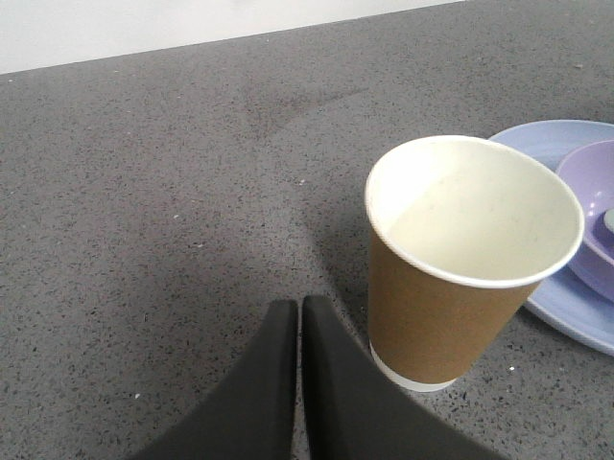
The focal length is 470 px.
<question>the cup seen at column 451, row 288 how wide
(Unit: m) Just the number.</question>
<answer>0.082</answer>
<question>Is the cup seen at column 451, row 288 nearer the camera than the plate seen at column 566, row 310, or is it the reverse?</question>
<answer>cup</answer>
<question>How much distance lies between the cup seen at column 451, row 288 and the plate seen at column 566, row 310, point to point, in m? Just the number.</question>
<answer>0.166</answer>
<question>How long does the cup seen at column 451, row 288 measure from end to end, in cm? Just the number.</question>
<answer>11.8</answer>
